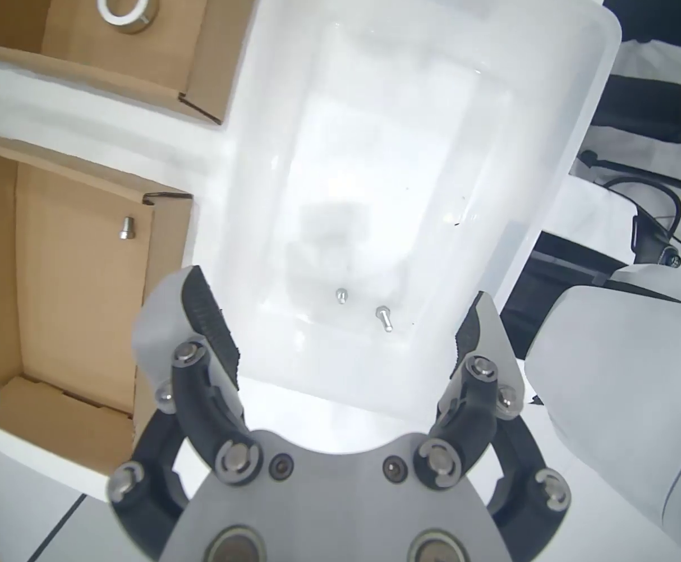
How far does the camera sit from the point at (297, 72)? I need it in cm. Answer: It's 22.5 cm away.
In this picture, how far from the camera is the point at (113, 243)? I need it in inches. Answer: Around 10.6 in.
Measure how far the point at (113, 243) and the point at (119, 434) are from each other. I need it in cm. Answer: About 23.3 cm, straight-line.
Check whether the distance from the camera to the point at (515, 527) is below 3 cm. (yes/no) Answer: No
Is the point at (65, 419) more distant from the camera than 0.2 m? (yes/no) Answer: Yes
